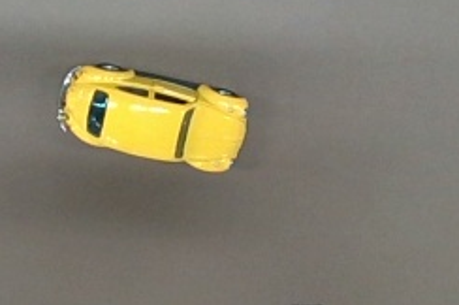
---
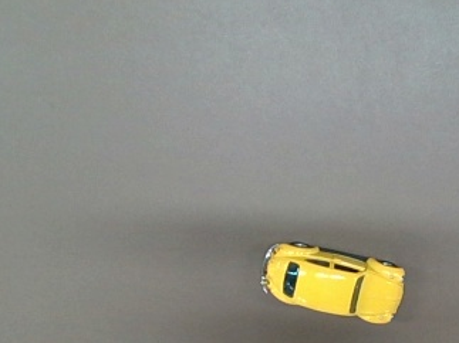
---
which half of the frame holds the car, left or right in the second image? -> right
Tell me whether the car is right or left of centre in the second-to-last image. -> left
